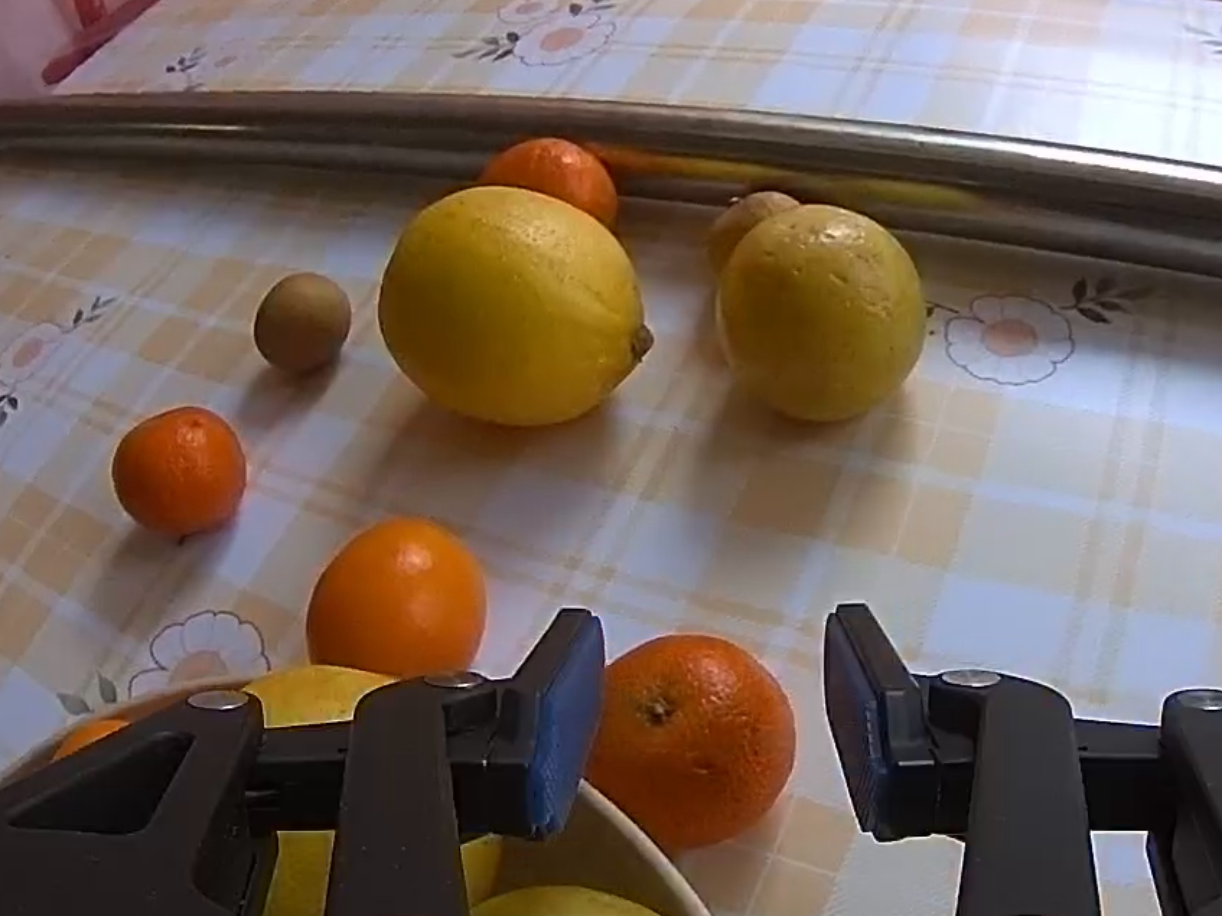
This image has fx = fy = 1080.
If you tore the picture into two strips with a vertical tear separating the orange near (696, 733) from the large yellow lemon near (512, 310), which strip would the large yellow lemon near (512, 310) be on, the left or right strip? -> left
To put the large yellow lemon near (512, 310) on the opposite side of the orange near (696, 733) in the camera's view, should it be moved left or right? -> right
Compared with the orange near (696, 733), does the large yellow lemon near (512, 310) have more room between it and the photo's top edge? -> no
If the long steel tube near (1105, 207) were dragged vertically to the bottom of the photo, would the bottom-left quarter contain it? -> no
